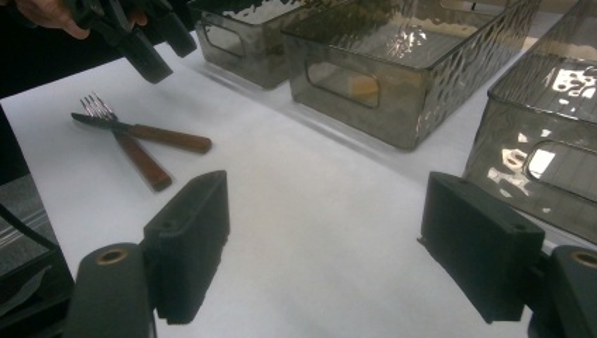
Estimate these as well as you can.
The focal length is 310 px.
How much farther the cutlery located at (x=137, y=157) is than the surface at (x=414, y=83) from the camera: 7 cm.
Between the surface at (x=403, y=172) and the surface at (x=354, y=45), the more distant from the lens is the surface at (x=354, y=45).
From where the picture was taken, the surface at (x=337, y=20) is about 34 cm away.
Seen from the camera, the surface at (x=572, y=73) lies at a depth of 32 cm.
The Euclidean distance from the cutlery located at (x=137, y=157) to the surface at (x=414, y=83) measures 25 cm.
